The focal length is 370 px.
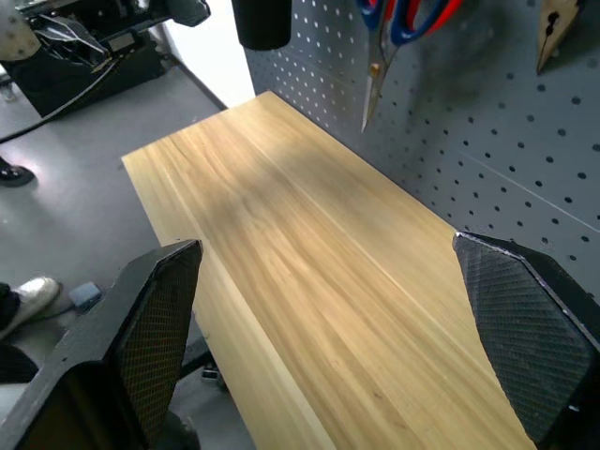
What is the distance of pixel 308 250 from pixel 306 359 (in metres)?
0.122

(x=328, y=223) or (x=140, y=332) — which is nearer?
(x=140, y=332)

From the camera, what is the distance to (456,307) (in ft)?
1.110

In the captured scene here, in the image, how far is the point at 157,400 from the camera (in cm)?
7.1

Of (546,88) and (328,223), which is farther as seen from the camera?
(328,223)

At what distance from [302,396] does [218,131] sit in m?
0.435

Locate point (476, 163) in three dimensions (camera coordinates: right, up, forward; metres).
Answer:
(0.176, 0.056, 0.350)

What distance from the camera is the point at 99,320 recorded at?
6.4 cm

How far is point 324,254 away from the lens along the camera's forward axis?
15.94 inches

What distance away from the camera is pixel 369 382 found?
12.24 inches

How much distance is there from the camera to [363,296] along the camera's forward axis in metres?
0.364

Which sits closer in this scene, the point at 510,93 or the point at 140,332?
the point at 140,332

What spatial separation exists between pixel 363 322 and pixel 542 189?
0.627 feet

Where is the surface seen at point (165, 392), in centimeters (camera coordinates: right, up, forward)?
(-2.6, -3.5, 7.5)

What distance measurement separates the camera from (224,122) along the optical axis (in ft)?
2.028

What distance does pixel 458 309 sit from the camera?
33.7cm

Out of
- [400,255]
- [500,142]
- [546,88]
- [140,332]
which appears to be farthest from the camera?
[400,255]

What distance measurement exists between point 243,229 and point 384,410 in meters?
0.248

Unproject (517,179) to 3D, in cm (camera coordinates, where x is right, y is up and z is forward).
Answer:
(19.6, 3.7, 31.7)

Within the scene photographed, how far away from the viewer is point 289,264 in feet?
1.319

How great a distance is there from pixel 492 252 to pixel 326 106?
511 mm

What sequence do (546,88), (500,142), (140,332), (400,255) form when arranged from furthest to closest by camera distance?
(400,255) > (500,142) > (546,88) > (140,332)

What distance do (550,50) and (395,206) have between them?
0.741ft
